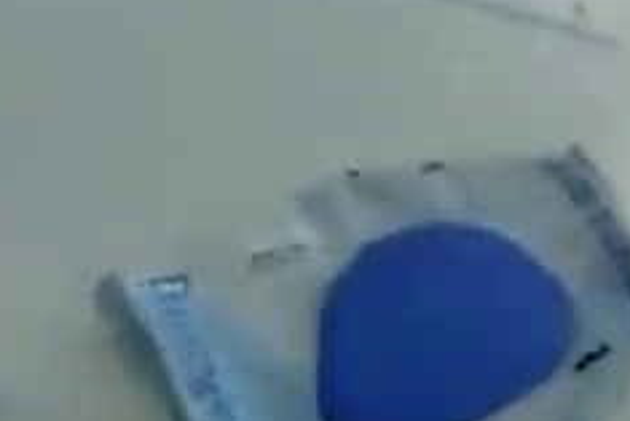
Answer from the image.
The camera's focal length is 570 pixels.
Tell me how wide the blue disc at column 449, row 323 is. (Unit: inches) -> 2.8 in.
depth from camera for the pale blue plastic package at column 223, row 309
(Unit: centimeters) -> 17.2 cm.
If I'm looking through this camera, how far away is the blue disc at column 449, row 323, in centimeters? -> 19.3 cm.
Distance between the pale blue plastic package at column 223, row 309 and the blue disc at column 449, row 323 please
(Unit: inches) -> 3.0 in.
